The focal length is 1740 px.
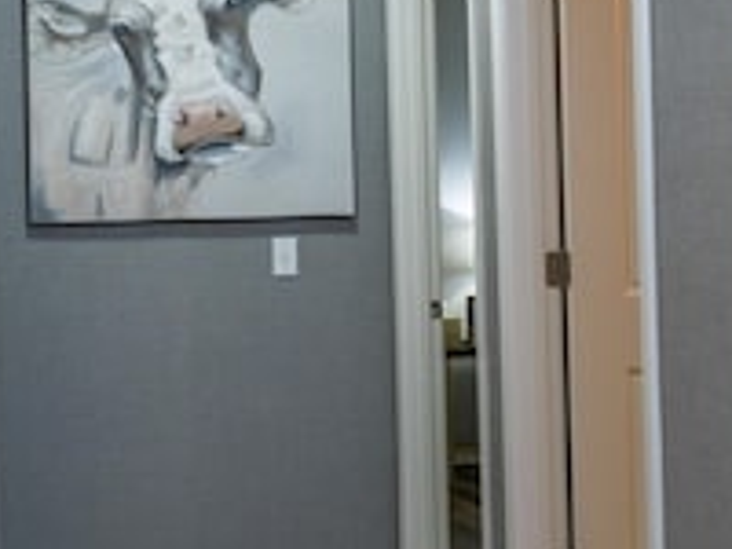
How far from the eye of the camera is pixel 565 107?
420 cm

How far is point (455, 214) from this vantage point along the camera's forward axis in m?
8.95

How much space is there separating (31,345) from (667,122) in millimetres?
2613

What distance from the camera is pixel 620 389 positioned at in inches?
167

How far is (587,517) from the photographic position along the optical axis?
420 cm

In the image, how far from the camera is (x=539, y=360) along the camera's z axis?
4.18 meters

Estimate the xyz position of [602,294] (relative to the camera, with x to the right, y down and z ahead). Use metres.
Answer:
(0.56, 0.05, 4.21)

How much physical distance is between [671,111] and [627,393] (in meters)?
1.24

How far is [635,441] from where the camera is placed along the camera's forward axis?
4237mm

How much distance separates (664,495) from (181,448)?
2405 millimetres

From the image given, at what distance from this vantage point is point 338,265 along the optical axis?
5.49 meters

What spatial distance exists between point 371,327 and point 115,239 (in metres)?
0.86

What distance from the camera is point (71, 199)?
5.25 metres

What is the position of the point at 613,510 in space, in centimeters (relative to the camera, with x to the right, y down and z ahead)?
(59, 57, 421)

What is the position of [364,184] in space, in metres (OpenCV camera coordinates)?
(-0.01, -0.28, 5.52)

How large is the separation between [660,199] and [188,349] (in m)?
2.43

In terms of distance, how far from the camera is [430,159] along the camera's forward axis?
5.43 meters

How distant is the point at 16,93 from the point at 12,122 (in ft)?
0.30
